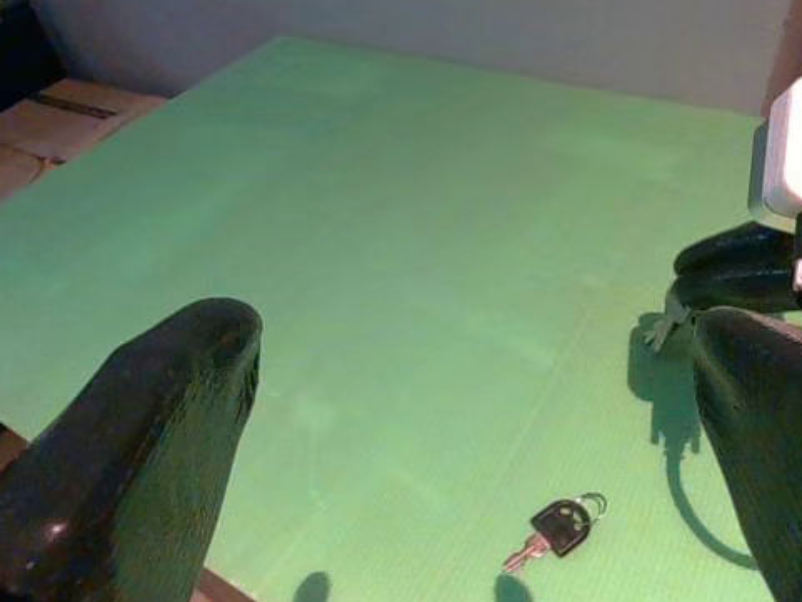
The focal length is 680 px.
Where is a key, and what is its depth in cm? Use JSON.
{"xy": [564, 522], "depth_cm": 28.5}
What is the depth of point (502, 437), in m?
0.320
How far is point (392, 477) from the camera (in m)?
0.308
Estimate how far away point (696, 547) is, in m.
0.275
